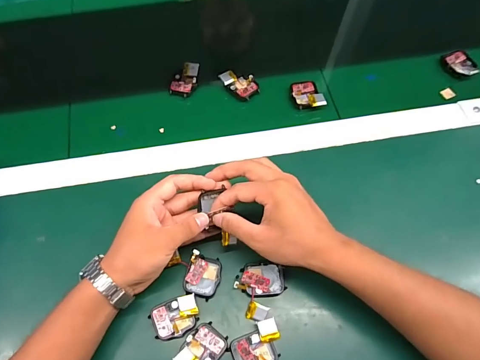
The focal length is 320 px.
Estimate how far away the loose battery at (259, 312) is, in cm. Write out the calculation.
Opposite edges: (247, 308), (267, 316)
True span ~ 2.3 cm
Span in pixels = sqrt((267 - 247)**2 + (316 - 308)**2) = 22 px
Distance = focal length * true span / span in pixels = 320 * 2.3 / 22 = 33.5 cm
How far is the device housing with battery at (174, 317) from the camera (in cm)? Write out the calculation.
Opposite edges: (152, 325), (198, 311)
True span ~ 5.1 cm
Span in pixels = sqrt((198 - 152)**2 + (325 - 311)**2) = 48 px
Distance = focal length * true span / span in pixels = 320 * 5.1 / 48 = 34.0 cm
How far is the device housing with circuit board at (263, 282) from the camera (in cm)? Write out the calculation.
Opposite edges: (233, 285), (284, 283)
True span ~ 5.7 cm
Span in pixels = sqrt((284 - 233)**2 + (285 - 283)**2) = 51 px
Distance = focal length * true span / span in pixels = 320 * 5.7 / 51 = 35.8 cm
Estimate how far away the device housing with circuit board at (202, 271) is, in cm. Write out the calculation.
Opposite edges: (199, 251), (187, 293)
True span ~ 4.9 cm
Span in pixels = sqrt((199 - 187)**2 + (293 - 251)**2) = 44 px
Distance = focal length * true span / span in pixels = 320 * 4.9 / 44 = 35.6 cm
